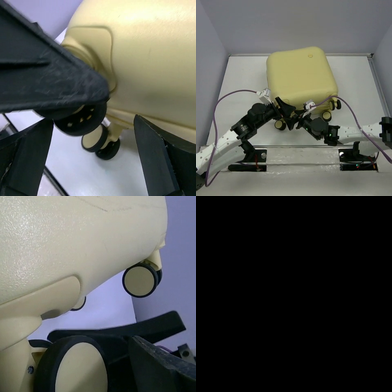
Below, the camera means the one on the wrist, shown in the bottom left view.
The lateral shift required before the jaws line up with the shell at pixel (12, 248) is 18 mm left.
